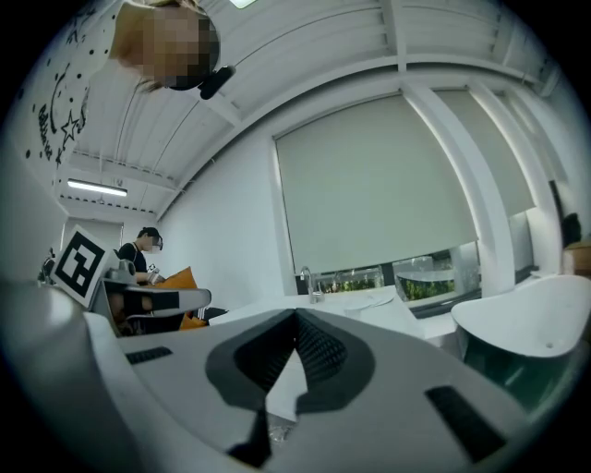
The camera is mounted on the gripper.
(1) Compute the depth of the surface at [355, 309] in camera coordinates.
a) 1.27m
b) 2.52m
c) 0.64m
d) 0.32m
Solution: c
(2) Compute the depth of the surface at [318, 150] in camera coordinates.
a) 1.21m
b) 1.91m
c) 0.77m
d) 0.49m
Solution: a
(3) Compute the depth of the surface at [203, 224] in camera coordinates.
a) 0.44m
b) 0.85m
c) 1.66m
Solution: c
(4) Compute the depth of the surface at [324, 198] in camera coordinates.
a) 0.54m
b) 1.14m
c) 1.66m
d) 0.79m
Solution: b
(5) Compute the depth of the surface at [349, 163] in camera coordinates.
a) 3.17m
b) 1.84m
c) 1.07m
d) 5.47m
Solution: c
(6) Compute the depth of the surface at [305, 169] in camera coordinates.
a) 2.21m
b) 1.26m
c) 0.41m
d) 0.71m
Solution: b
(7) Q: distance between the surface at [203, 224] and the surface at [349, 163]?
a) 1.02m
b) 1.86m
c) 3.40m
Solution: b
